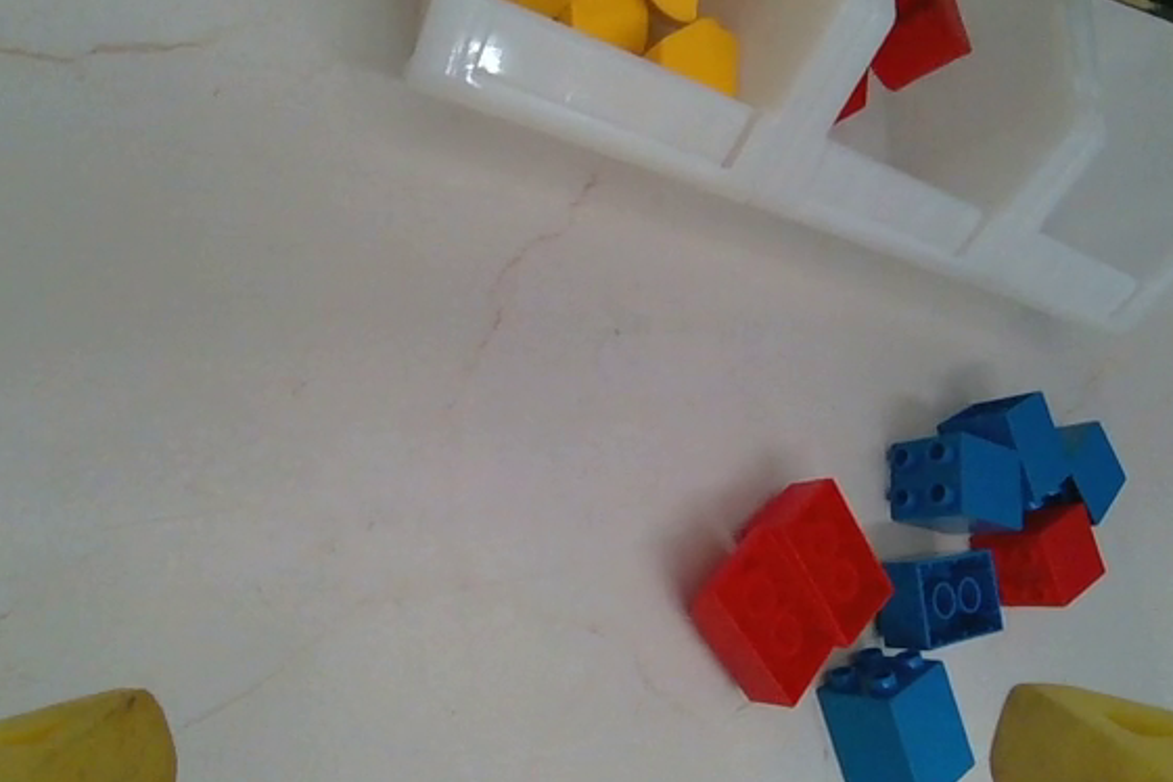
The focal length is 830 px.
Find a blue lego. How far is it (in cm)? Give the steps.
Pixel: (891, 714)
Edge pixels: (836, 748), (955, 710)
Apparent span = sqrt((955 - 836)**2 + (748 - 710)**2) = 125 px
Physical span ~ 4.2 cm
Distance from the camera = focal length * physical span / apparent span = 830 * 4.2 / 125 = 27.9 cm
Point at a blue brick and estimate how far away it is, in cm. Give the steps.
Pixel: (944, 603)
Edge pixels: (931, 558), (942, 645)
Apparent span = sqrt((942 - 931)**2 + (645 - 558)**2) = 88 px
Physical span ~ 3.2 cm
Distance from the camera = focal length * physical span / apparent span = 830 * 3.2 / 88 = 30.2 cm
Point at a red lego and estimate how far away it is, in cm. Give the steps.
Pixel: (1050, 561)
Edge pixels: (1026, 522), (1059, 605)
Apparent span = sqrt((1059 - 1026)**2 + (605 - 522)**2) = 89 px
Physical span ~ 3.5 cm
Distance from the camera = focal length * physical span / apparent span = 830 * 3.5 / 89 = 32.6 cm
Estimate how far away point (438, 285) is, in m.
0.239
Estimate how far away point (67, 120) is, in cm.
19.5
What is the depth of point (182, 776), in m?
0.184
